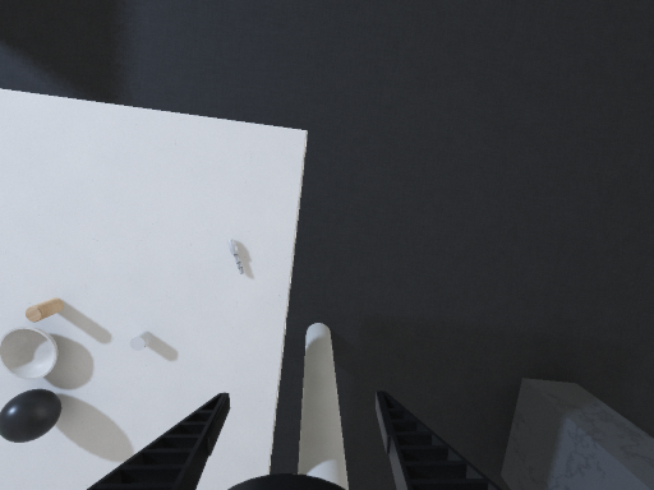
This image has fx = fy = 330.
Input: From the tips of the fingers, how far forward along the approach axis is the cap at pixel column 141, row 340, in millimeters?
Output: 278 mm.
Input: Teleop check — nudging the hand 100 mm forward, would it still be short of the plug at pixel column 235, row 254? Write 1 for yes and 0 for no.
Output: 1
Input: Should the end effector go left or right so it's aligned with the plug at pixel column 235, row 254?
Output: Left.
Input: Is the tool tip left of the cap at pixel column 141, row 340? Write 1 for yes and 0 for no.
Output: 0
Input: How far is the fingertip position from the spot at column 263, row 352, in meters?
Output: 0.34 m.
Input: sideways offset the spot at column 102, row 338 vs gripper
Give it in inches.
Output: Left 12 in.
